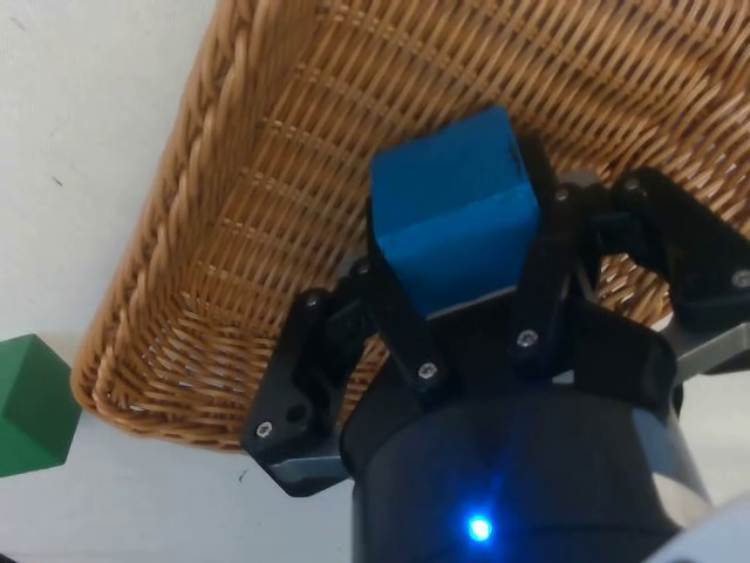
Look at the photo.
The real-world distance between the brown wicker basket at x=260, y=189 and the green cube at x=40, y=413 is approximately 7 in.
